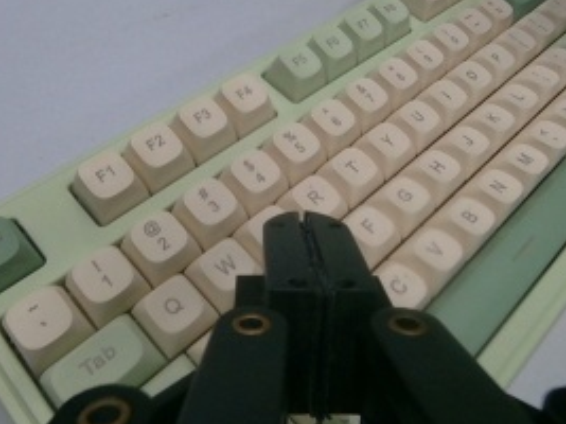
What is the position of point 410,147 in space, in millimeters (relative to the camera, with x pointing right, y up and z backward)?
(45, 23, -168)

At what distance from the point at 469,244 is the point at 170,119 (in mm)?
107

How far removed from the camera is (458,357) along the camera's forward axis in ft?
0.20

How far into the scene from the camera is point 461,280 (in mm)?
142

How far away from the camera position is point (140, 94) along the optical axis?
0.704ft

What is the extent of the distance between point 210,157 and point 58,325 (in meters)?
0.07

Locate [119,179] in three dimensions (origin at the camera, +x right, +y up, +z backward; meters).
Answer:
(-0.050, 0.010, -0.138)

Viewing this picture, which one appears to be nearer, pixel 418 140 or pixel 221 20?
pixel 418 140

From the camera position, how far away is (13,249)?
121 mm

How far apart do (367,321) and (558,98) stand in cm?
17.6

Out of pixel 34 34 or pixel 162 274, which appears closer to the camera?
pixel 162 274

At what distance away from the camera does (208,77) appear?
0.23m

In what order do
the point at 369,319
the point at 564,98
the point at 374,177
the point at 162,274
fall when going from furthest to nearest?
the point at 564,98
the point at 374,177
the point at 162,274
the point at 369,319

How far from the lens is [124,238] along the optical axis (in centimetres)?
13.2

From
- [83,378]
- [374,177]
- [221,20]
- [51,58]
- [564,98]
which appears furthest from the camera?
[221,20]

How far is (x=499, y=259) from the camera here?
14.6cm

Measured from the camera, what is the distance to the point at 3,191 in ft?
0.58

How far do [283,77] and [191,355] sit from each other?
10.9 cm

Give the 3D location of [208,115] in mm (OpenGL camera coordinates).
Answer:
(-26, 33, -156)

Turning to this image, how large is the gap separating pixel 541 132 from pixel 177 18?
0.616ft

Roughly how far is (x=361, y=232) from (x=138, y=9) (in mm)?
192

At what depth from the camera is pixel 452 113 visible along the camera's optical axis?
0.597 feet

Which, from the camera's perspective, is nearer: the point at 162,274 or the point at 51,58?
the point at 162,274
